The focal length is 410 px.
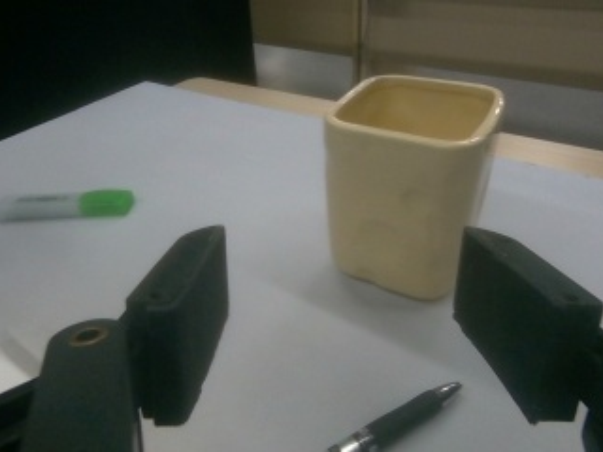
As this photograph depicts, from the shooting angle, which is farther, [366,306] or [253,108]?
[253,108]

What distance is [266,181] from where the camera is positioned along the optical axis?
383 mm

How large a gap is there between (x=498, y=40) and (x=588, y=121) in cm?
81.8

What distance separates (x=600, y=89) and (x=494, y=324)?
176.9 centimetres

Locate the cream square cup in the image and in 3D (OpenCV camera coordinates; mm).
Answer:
(413, 183), at (56, -21, 205)

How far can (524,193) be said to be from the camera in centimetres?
34.3

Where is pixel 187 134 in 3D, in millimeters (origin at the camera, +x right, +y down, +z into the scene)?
(-132, -106, 474)

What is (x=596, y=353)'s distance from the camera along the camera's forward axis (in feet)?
0.223

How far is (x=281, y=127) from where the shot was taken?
0.473 m

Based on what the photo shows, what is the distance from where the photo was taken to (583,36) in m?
1.376

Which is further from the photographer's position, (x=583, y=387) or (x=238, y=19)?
(x=238, y=19)

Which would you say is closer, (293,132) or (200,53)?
(293,132)

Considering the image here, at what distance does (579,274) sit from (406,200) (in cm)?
14.7

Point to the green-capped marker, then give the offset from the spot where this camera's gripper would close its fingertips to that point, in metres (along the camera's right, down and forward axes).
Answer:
(66, 206), offset (-0.214, -0.024, 0.243)

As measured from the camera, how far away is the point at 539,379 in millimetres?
71

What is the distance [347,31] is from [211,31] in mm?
675

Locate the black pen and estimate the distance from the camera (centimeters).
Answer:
(396, 420), 19.1 centimeters

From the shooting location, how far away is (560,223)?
308 millimetres

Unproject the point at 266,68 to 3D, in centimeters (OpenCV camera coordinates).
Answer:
(-23.2, -104.6, 272.0)

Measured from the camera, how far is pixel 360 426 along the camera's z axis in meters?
0.200
